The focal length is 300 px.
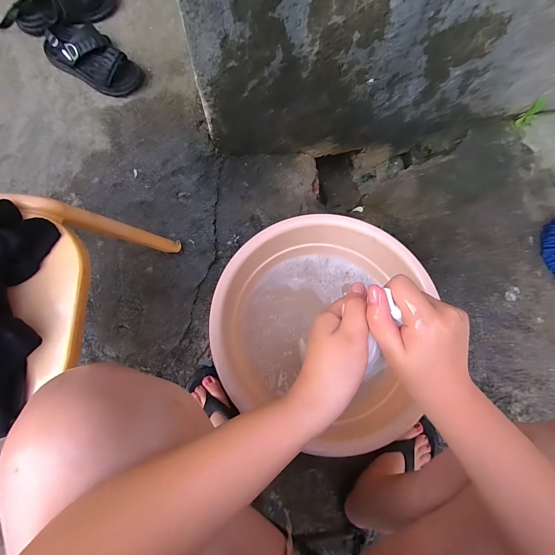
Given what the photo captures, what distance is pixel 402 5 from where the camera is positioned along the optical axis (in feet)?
1.635

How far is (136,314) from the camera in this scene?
0.692 meters

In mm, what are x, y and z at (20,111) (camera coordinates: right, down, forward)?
(-582, -377, 679)

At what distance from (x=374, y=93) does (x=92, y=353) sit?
0.842m

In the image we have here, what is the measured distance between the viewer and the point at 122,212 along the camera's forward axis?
0.706 m

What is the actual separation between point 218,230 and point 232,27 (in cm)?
39.5

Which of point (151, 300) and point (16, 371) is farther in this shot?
point (151, 300)

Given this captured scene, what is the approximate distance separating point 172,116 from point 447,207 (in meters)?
0.716

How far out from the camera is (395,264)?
621mm

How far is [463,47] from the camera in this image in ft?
1.934

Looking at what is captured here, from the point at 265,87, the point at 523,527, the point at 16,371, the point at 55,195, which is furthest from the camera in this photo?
the point at 55,195

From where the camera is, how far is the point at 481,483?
0.244 meters

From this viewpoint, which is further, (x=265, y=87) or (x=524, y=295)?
(x=524, y=295)

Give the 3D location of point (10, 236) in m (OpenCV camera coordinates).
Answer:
(-0.319, -0.049, 0.357)

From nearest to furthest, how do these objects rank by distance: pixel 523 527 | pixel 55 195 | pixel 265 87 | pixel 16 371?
pixel 523 527 → pixel 16 371 → pixel 265 87 → pixel 55 195

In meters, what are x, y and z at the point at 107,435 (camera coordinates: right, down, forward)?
(-0.142, 0.132, 0.250)

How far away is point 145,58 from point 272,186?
1.367 feet

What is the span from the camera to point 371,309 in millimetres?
255

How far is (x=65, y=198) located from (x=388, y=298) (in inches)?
29.38

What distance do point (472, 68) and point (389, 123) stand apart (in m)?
0.185

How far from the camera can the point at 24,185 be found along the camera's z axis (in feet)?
2.188

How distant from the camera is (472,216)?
0.758m
